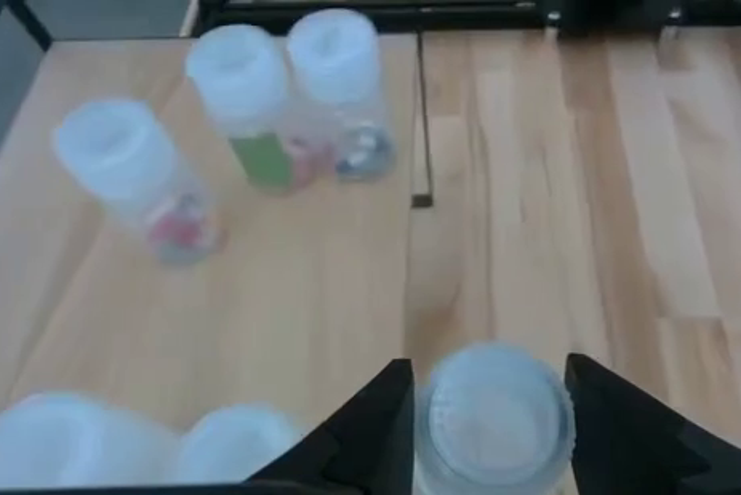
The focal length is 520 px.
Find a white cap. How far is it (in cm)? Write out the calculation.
Location: (332, 39)
Edge pixels: (292, 61), (377, 51)
Apparent span = sqrt((377 - 292)^2 + (61 - 51)^2) = 86 px
Real span: about 3.3 cm
Distance from the camera = focal length * real span / apparent span = 520 * 3.3 / 86 = 20.0 cm
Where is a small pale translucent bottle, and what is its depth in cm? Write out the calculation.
Location: (236, 71)
Edge pixels: (220, 129), (289, 91)
Apparent span = sqrt((289 - 220)^2 + (129 - 91)^2) = 79 px
Real span: about 3.1 cm
Distance from the camera = focal length * real span / apparent span = 520 * 3.1 / 79 = 20.4 cm
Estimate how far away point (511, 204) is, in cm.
42.0
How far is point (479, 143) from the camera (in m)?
0.450
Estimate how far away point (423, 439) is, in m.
0.099
